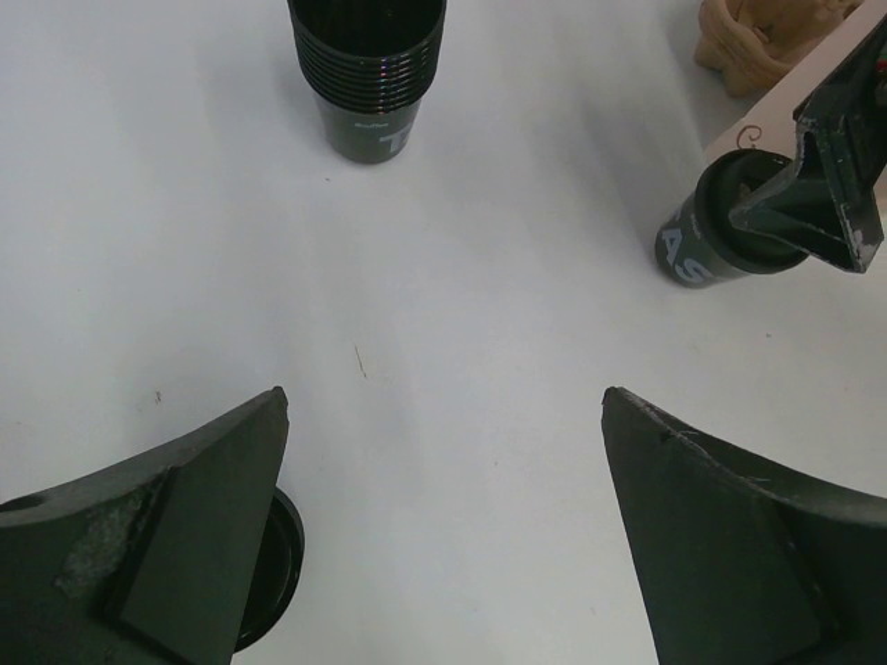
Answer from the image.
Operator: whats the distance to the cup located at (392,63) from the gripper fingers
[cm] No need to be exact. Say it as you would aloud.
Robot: Twenty-three centimetres
